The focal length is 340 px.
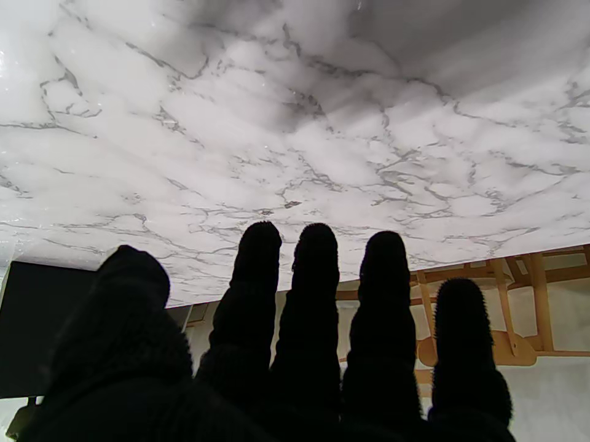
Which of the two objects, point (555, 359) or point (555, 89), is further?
point (555, 359)

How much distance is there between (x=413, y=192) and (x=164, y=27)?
0.593 feet

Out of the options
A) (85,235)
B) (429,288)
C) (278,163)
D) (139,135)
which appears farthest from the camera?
(429,288)

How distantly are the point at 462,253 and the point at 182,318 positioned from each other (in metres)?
0.784

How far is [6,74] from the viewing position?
0.132 metres

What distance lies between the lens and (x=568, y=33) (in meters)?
0.119

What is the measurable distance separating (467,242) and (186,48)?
322mm

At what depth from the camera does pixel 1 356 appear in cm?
34.8

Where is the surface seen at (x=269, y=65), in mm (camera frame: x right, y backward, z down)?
(-10, -131, -60)

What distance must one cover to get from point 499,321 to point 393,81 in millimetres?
558

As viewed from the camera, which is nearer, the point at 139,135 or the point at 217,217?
the point at 139,135

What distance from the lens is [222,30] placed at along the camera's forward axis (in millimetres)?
117

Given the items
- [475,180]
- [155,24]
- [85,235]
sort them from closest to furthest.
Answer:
[155,24] → [475,180] → [85,235]

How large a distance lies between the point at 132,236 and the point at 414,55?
0.278m

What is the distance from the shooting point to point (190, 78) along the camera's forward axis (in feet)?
0.448

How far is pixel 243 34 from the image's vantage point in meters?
0.118

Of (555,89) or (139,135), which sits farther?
(139,135)

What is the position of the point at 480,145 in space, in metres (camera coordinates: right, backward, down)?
(0.101, -0.184, -0.041)

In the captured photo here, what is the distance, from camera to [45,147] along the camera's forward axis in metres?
0.178

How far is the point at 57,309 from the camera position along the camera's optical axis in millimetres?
393

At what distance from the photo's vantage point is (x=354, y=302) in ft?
2.215

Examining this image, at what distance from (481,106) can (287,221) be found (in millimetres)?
166

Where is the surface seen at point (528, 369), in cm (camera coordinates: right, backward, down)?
(36.4, -50.7, 23.1)
